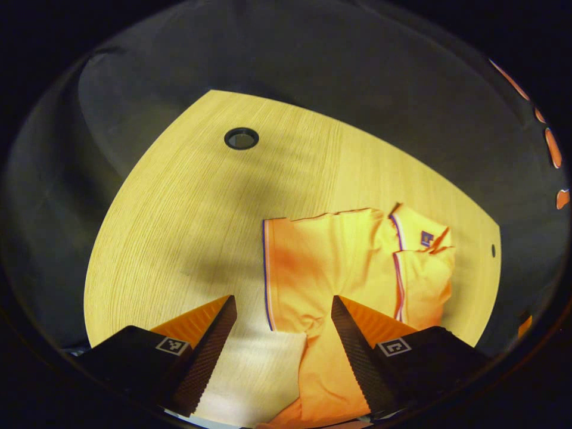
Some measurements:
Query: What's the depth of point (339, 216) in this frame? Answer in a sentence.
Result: In this image, the depth of point (339, 216) is roughly 10.2 in.
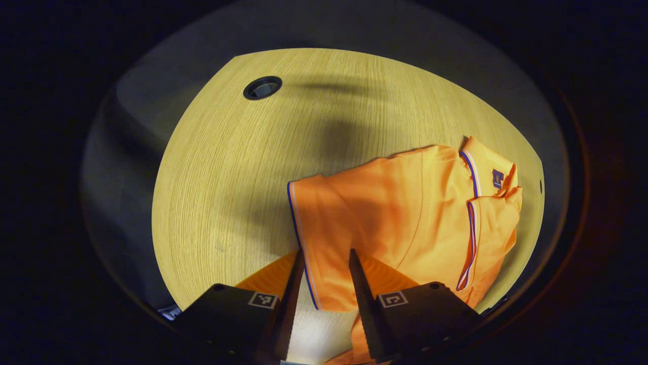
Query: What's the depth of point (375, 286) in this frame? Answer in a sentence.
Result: In this image, the depth of point (375, 286) is roughly 3.2 in.
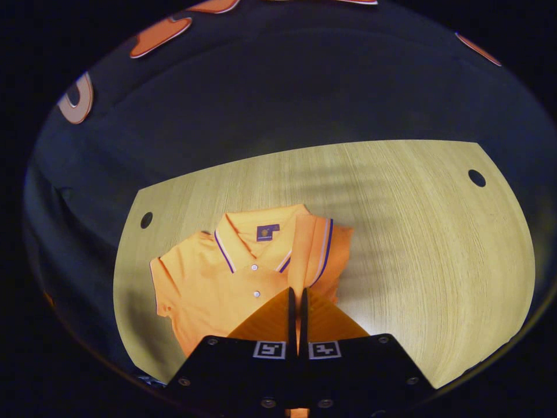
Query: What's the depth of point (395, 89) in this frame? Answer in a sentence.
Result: In this image, the depth of point (395, 89) is roughly 8.3 in.
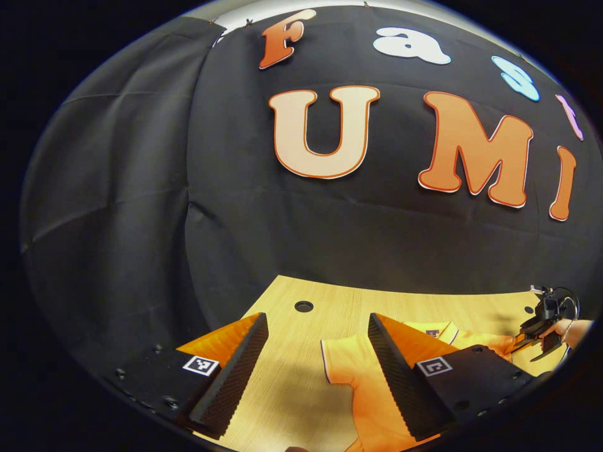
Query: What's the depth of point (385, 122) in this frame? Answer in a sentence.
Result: In this image, the depth of point (385, 122) is roughly 16.1 in.
